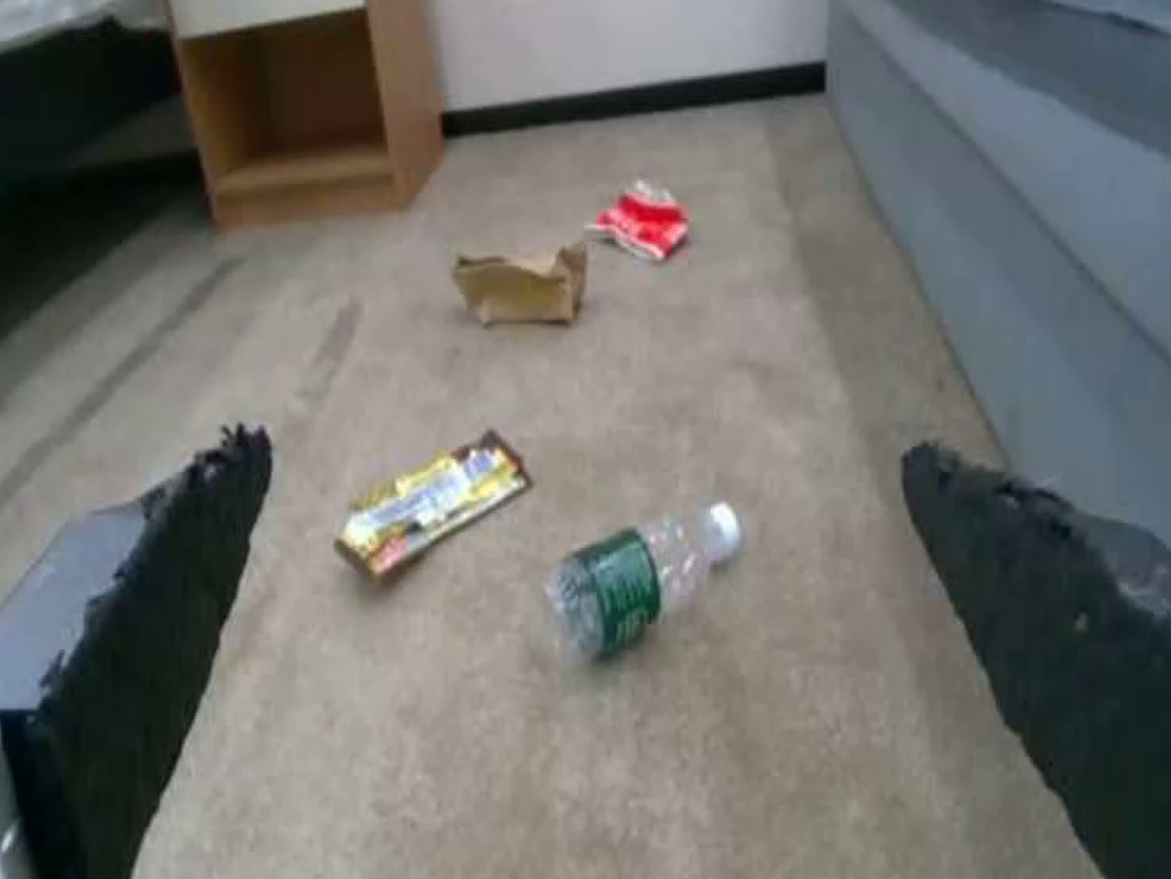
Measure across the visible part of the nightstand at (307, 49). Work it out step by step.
Physical size ≈ 48.2 cm
Edges: (179, 68), (427, 32)
Size in pixels = sqrt((427 - 179)^2 + (68 - 32)^2) = 251 px
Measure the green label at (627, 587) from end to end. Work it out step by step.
Physical size ≈ 4.9 cm
Edges: (597, 597), (657, 579)
Size in pixels = sqrt((657 - 597)^2 + (597 - 579)^2) = 63 px
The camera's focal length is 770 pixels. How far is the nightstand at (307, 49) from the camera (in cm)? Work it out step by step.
Depth = focal length * physical size / size in pixels = 770 * 48.2 / 251 = 147.9 cm
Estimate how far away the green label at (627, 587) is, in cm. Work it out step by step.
Depth = focal length * physical size / size in pixels = 770 * 4.9 / 63 = 59.9 cm
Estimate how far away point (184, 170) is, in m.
1.929
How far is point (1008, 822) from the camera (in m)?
0.459
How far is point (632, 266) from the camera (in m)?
1.127
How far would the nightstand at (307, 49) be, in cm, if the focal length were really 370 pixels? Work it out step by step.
Depth = focal length * physical size / size in pixels = 370 * 48.2 / 251 = 71.1 cm
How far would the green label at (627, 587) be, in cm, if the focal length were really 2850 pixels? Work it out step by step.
Depth = focal length * physical size / size in pixels = 2850 * 4.9 / 63 = 221.7 cm
